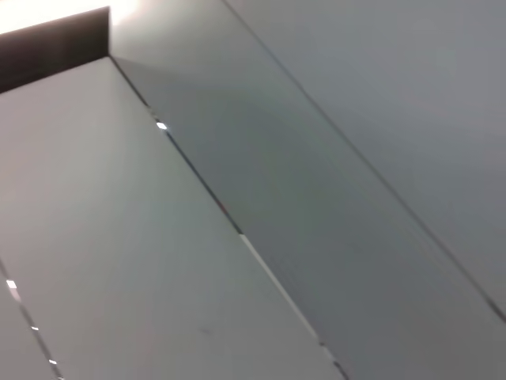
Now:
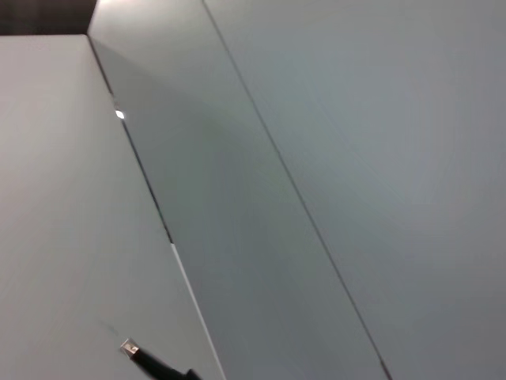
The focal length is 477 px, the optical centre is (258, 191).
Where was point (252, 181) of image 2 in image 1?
[305, 154]
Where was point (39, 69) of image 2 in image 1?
[73, 102]
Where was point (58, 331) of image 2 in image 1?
[157, 347]
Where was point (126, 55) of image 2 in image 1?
[149, 64]
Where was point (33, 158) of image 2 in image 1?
[91, 189]
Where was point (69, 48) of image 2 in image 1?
[96, 73]
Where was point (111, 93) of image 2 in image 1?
[147, 105]
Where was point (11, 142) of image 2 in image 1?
[67, 179]
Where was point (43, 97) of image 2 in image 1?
[84, 128]
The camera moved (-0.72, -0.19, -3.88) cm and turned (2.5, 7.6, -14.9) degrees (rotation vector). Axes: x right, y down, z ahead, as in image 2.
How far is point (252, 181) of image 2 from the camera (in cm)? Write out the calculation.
Match in image 1: (305, 154)
Lens distortion: small
With the camera's turn undone = (305, 154) rotated by (-2.5, -7.6, 14.9) degrees = (247, 180)
Disparity in x = 247 - 252 = -5 px, too small to triangulate
Estimated depth ≈ 76.7 cm
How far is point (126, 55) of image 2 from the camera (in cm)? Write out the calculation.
Match in image 1: (149, 64)
Lens distortion: small
With the camera's turn undone = (149, 64) rotated by (-2.5, -7.6, 14.9) degrees = (118, 49)
Disparity in x = 118 - 126 = -8 px, too small to triangulate
Estimated depth ≈ 101.2 cm
